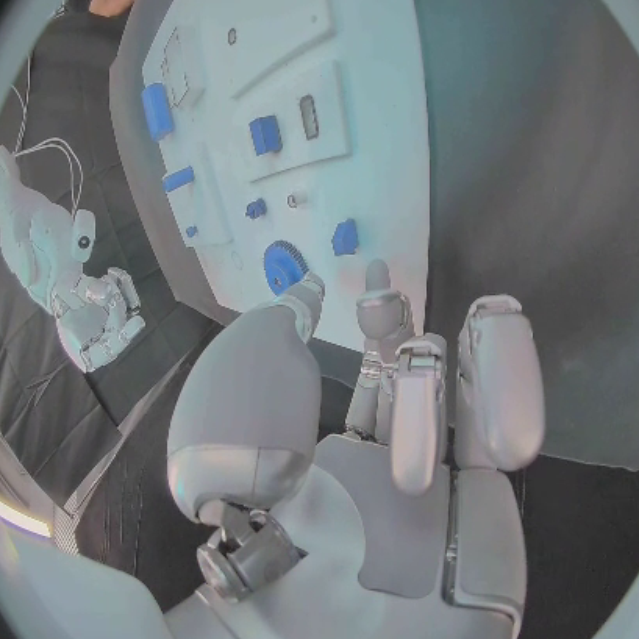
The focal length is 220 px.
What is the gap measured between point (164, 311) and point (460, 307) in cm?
140.6

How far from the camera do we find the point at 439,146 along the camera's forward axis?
0.318 ft

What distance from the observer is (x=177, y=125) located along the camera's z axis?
208mm

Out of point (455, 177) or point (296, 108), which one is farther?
point (296, 108)

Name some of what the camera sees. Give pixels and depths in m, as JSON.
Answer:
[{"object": "blue toothed gear", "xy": [285, 266], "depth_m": 0.205}]

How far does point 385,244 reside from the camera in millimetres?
149

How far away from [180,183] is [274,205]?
5.22 inches

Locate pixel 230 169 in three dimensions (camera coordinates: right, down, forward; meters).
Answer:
(-0.097, -0.127, 0.196)

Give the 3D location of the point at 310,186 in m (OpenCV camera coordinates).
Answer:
(-0.009, -0.086, 0.159)

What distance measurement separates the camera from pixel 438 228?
0.404ft

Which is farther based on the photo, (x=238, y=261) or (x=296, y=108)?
(x=238, y=261)

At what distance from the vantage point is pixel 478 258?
11.5 centimetres

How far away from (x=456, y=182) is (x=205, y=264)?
386mm

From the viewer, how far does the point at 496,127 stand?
72 millimetres

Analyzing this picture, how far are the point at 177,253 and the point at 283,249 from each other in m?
0.393

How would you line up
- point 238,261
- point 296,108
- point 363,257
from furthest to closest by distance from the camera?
point 238,261, point 363,257, point 296,108

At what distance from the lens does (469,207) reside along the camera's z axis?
0.341 feet

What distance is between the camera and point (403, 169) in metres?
0.114
